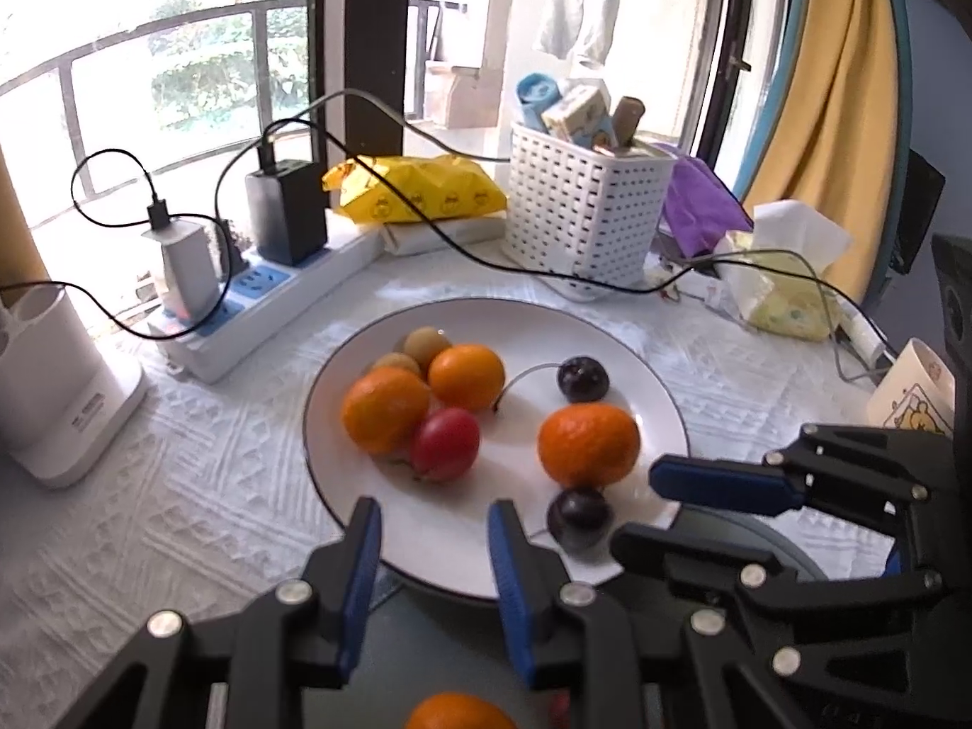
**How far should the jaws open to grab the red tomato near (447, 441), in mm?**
Roughly 28 millimetres.

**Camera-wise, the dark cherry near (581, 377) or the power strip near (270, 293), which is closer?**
The dark cherry, by the look of it.

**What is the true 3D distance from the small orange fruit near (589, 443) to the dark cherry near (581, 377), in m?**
Roughly 0.060 metres in a straight line.

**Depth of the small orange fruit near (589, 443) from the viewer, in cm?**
It's 15.9 centimetres away.

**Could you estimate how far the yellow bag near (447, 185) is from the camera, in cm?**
The yellow bag near (447, 185) sits about 30.8 centimetres away.

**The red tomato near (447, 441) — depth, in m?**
Close to 0.178 metres.

